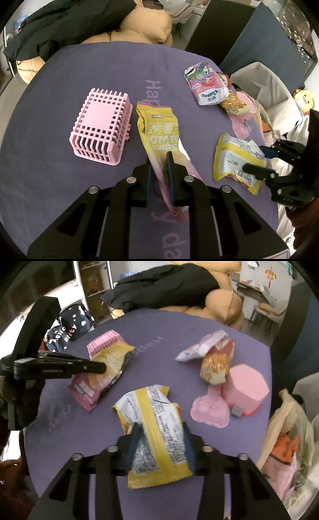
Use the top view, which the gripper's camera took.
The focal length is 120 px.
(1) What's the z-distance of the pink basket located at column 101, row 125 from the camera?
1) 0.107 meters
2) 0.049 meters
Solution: 1
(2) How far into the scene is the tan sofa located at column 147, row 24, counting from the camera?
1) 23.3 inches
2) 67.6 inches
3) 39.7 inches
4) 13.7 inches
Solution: 4
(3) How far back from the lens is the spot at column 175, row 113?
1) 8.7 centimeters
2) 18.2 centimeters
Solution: 2
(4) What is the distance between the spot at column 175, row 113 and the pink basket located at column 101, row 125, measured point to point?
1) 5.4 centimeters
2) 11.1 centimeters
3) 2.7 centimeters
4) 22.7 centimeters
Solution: 2
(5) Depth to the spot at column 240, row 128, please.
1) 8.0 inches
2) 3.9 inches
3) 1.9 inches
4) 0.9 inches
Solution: 1
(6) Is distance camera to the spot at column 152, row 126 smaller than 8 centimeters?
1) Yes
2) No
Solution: 2
